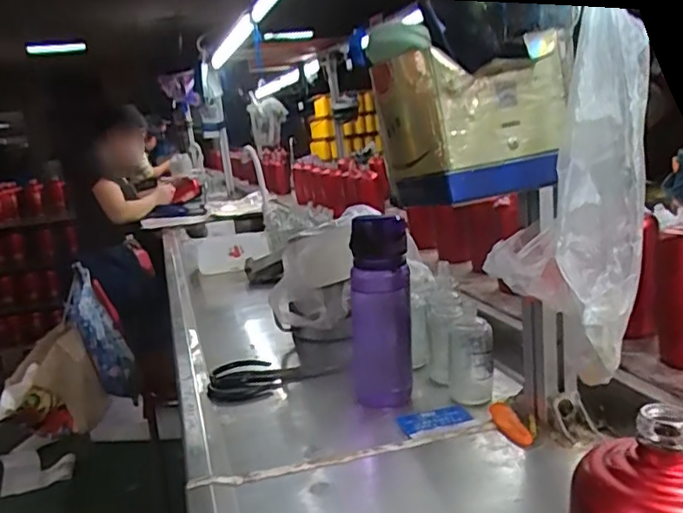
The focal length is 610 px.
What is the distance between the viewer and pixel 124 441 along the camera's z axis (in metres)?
2.047

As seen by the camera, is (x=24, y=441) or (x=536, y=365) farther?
(x=24, y=441)

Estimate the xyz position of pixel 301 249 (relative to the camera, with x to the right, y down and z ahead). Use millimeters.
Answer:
(-58, -10, 902)

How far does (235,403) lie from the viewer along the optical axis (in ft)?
2.608

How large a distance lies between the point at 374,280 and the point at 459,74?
293 mm

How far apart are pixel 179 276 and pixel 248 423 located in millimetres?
775

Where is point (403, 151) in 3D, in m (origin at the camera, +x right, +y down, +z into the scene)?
(0.059, -0.099, 0.582)

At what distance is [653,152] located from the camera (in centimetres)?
144.6

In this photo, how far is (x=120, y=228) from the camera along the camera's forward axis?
2.616 metres

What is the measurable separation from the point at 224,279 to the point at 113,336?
29.2 centimetres

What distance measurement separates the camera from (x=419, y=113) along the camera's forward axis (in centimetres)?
54.7

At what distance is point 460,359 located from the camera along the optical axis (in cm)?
76.5

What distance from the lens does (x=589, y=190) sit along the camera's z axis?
491 millimetres

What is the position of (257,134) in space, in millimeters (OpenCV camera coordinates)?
(-299, -435, 2183)

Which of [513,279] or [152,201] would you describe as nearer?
[513,279]

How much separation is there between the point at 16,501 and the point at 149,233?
3.354 ft

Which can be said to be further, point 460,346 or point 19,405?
point 19,405

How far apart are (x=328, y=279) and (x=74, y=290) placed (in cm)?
75.3

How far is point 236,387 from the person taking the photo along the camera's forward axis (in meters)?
0.828

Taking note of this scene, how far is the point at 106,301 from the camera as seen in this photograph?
145.0 cm

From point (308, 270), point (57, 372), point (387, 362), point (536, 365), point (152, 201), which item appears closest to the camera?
point (536, 365)

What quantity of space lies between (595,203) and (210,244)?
1.360 meters

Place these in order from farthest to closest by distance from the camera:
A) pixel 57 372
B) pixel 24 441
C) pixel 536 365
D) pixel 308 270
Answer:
1. pixel 24 441
2. pixel 57 372
3. pixel 308 270
4. pixel 536 365
